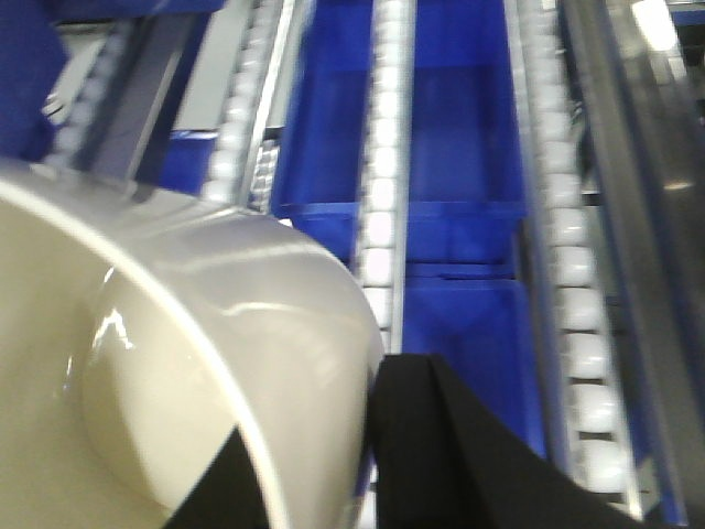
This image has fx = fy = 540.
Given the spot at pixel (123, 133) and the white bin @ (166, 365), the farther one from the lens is the spot at pixel (123, 133).
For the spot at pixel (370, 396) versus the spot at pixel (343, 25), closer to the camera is the spot at pixel (370, 396).
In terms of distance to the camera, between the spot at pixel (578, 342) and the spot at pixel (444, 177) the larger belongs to the spot at pixel (444, 177).
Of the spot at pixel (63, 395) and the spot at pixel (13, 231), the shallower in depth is the spot at pixel (13, 231).
